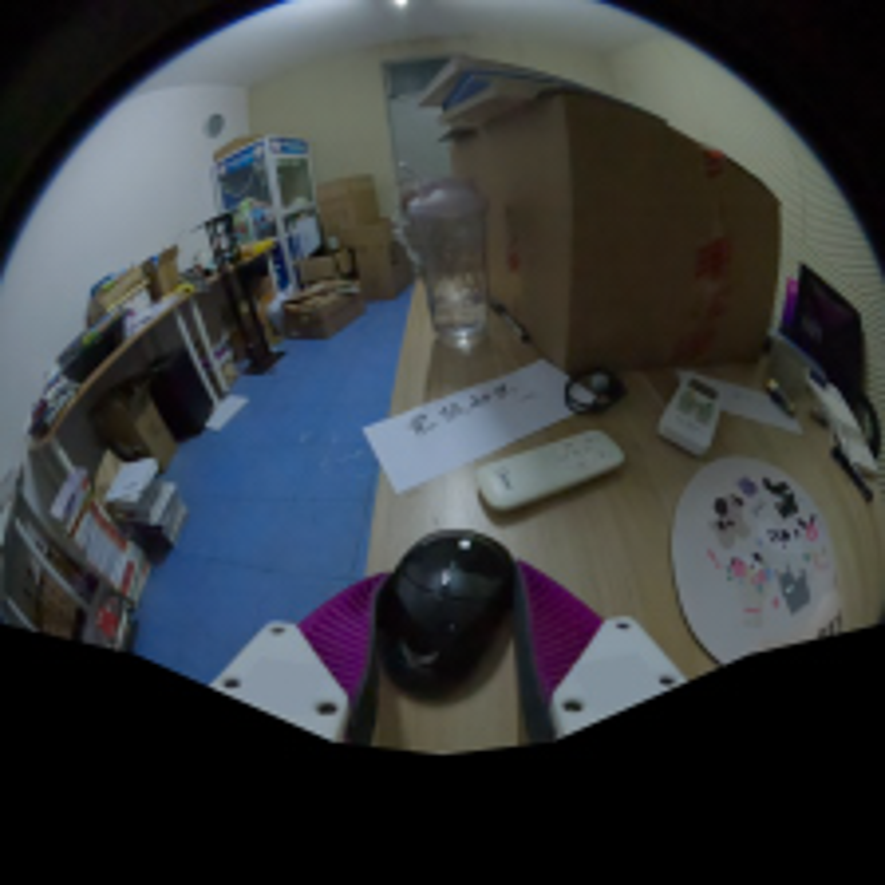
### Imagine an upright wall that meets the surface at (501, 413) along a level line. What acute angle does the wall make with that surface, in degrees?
About 89°.

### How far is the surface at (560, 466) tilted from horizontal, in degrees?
About 1°.

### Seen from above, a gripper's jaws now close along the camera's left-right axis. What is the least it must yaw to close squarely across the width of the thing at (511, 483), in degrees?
About 78°.

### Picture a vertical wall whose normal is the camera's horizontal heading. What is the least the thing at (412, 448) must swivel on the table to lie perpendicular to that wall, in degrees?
About 68°.

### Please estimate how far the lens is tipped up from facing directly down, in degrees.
About 48°.

